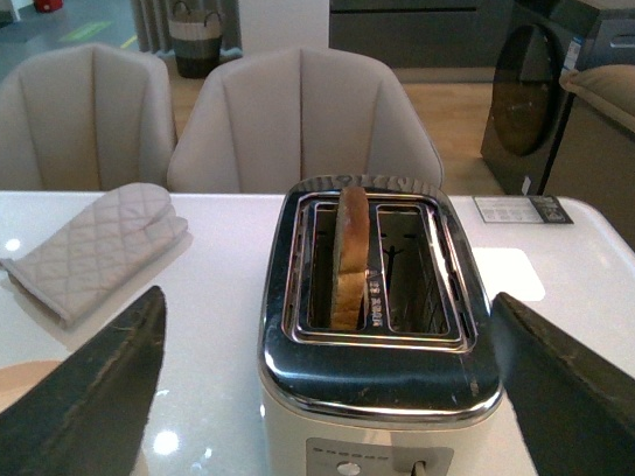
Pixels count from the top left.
Q: What distance lies between the bread at pixel column 350, row 254 and the tips of the gripper? (in m) Just the number.
A: 0.217
